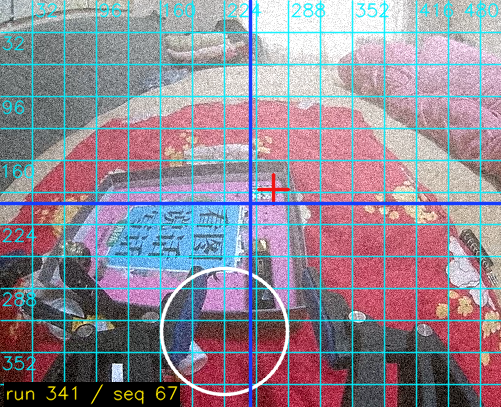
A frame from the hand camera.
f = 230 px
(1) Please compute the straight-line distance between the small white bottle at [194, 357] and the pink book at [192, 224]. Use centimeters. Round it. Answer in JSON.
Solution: {"estimate_cm": 17}
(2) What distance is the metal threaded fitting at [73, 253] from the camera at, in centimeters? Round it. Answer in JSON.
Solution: {"estimate_cm": 21}
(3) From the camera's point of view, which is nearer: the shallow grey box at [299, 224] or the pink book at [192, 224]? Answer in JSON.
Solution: {"estimate": "shallow grey box"}
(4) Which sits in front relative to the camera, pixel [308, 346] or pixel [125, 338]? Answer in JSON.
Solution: {"estimate": "pixel [125, 338]"}
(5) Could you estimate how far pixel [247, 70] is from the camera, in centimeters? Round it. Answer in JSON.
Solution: {"estimate_cm": 141}
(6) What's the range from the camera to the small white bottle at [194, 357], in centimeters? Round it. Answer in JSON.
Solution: {"estimate_cm": 15}
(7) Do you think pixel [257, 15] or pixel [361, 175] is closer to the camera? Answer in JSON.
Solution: {"estimate": "pixel [361, 175]"}
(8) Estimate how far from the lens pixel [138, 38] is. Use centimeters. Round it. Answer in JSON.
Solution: {"estimate_cm": 116}
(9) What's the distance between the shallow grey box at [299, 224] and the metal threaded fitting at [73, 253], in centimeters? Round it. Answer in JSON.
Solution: {"estimate_cm": 26}
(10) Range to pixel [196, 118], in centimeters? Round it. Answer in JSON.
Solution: {"estimate_cm": 61}
